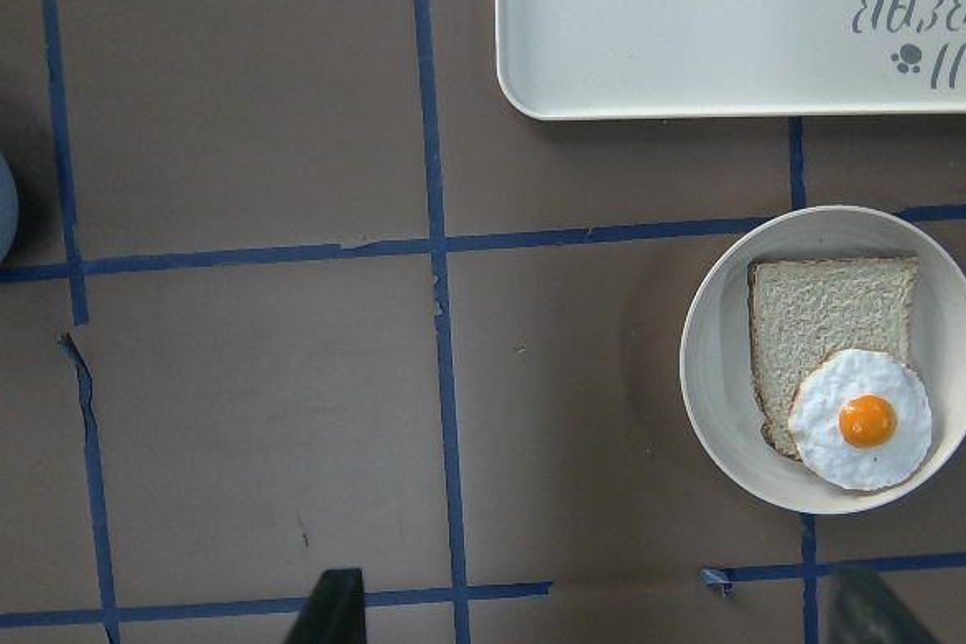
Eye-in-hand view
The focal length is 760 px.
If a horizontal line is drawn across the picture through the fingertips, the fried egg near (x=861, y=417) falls above it.
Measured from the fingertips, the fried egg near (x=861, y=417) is 380 mm away.
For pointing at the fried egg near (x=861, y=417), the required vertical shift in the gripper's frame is down.
